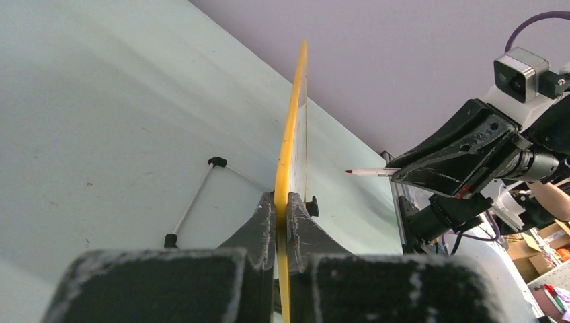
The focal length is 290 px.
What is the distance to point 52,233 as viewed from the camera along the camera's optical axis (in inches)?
8.63

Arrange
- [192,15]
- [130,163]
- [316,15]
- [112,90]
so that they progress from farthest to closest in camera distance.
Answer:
[316,15], [192,15], [112,90], [130,163]

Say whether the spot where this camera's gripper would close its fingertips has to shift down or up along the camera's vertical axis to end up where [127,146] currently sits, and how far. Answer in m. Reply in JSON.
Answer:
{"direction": "up", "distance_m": 0.036}

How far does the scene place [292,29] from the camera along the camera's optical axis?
2.407 ft

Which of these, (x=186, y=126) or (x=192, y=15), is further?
(x=192, y=15)

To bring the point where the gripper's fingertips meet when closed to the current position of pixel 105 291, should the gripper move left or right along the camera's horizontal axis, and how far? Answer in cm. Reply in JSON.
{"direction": "left", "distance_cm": 1.8}

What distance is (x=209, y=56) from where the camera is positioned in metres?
0.572

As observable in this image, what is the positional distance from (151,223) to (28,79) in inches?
7.78

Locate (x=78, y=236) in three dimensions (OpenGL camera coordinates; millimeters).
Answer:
(-167, -60, -229)

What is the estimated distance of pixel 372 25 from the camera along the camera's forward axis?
0.693 meters

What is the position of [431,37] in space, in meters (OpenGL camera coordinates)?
(0.342, 0.295, -0.680)

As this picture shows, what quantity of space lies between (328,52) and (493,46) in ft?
1.249

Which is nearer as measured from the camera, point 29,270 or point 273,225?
point 273,225

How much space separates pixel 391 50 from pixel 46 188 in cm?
72.5

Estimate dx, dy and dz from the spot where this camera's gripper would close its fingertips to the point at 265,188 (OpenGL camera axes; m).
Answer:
(-0.029, -0.019, -0.264)

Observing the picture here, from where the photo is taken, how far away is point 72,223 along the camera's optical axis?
23.3 centimetres

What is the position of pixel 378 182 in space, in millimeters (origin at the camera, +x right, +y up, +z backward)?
(216, -49, -687)

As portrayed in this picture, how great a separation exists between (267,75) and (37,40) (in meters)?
0.443

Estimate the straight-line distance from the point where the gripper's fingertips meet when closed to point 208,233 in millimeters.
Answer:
186

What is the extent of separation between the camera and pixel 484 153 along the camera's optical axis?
0.992 ft

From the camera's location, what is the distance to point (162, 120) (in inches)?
14.70

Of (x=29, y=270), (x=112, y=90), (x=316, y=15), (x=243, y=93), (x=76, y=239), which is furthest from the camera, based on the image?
(x=316, y=15)

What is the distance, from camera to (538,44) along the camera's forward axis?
647 millimetres

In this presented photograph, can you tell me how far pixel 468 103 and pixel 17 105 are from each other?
1.501 ft

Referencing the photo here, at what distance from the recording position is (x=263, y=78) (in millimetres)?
668

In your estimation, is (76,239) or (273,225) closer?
(273,225)

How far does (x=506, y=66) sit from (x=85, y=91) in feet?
1.471
